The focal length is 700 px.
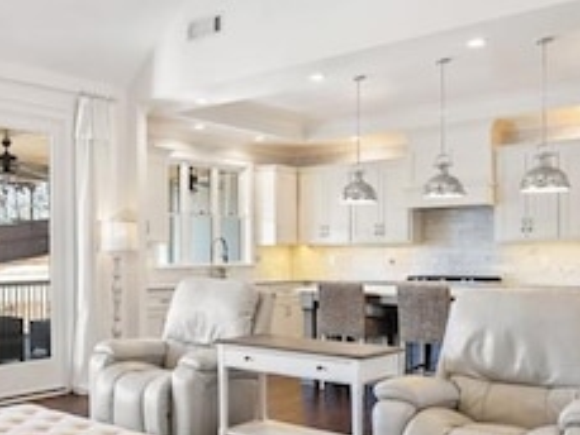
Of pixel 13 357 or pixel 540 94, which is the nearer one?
pixel 13 357

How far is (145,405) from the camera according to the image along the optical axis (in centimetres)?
398

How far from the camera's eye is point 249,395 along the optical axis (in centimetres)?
418

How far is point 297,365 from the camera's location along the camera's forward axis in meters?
3.62

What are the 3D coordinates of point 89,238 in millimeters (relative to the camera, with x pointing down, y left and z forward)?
(182, 1694, 5685)

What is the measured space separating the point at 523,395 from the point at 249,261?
532 cm

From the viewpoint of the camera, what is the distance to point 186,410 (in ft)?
12.9

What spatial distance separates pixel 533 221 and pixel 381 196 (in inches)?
60.3

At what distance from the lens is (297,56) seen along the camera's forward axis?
4995mm

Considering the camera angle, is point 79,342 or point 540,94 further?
point 540,94

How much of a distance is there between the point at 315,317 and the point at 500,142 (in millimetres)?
3002

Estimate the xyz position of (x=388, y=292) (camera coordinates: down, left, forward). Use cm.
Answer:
(63, -73, 613)

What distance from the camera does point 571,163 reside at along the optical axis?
7.56 meters

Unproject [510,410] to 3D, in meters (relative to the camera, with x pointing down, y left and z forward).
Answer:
(0.85, -0.89, 3.32)

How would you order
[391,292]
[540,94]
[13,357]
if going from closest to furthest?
1. [13,357]
2. [391,292]
3. [540,94]

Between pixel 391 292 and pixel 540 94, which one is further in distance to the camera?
pixel 540 94

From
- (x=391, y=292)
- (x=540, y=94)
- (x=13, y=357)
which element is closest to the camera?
(x=13, y=357)

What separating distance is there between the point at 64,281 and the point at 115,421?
1.86 metres

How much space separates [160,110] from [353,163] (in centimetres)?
303

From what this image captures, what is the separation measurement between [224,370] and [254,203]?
15.9 ft

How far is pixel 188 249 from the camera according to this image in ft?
25.1

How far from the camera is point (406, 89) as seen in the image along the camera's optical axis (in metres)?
7.26

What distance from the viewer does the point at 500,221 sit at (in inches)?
311
